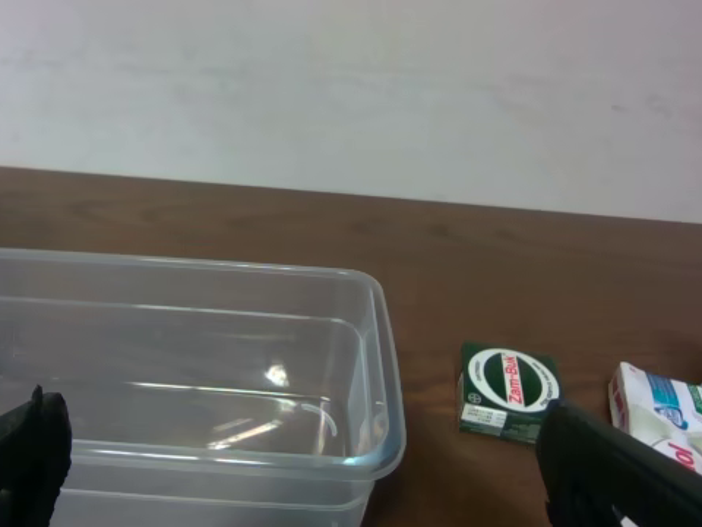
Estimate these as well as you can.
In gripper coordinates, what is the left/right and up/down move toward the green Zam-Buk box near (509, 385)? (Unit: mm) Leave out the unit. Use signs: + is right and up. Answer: (130, -124)
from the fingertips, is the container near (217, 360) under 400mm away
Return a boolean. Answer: True
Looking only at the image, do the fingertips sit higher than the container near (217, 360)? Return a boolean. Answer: False
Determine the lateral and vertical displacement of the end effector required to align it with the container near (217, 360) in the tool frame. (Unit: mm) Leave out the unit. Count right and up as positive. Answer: (-56, -114)
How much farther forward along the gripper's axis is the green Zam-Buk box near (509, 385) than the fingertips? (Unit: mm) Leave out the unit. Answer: 168
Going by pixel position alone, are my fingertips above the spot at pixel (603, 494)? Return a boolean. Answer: True
